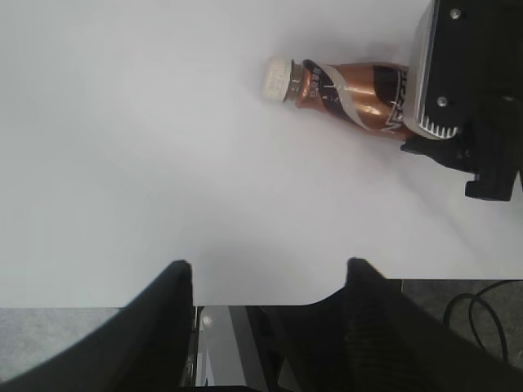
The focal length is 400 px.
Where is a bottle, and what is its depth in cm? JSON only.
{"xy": [364, 94], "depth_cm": 30.1}
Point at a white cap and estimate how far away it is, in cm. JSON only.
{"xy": [279, 67], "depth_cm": 30.2}
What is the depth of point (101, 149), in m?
0.320
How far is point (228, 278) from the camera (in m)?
0.347
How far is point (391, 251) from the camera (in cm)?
37.1
